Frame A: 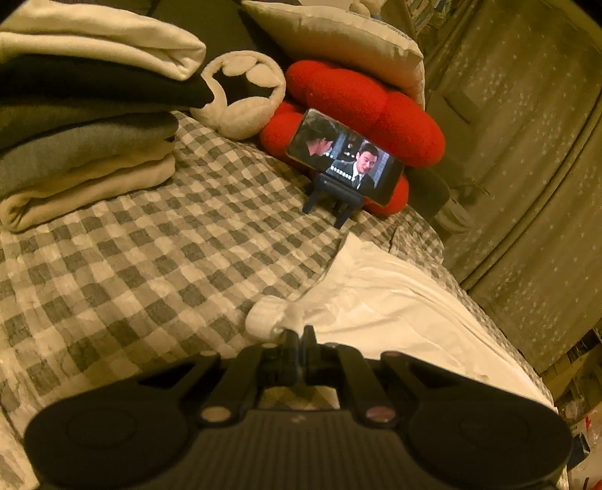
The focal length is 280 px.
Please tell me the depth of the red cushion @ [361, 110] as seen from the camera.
Around 15.2 inches.
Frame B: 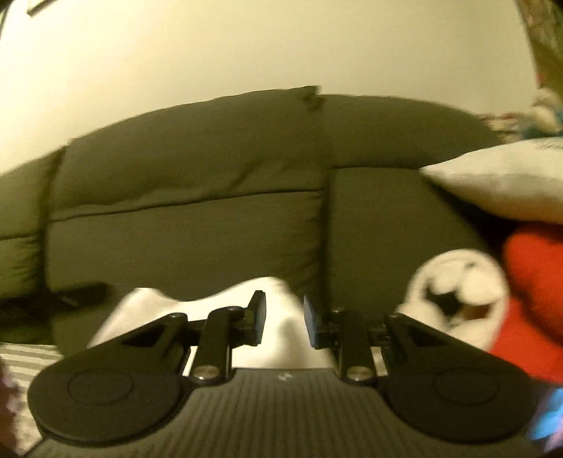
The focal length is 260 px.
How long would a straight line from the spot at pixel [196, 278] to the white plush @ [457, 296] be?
Around 14.4 inches.
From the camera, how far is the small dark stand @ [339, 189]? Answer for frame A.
Around 13.6 inches.
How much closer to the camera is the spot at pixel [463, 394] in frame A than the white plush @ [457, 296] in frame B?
9.2 inches.
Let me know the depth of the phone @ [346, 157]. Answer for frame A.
Around 13.8 inches.
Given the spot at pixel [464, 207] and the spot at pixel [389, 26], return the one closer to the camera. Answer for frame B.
The spot at pixel [464, 207].
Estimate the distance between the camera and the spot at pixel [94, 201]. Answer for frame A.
Around 7.8 inches.
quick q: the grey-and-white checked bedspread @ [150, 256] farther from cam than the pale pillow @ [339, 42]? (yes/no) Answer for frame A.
No.
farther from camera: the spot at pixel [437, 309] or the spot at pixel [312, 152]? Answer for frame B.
The spot at pixel [312, 152].
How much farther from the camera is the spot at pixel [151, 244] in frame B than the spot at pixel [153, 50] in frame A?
8.9 inches.
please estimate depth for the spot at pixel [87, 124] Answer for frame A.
Around 5.5 inches.
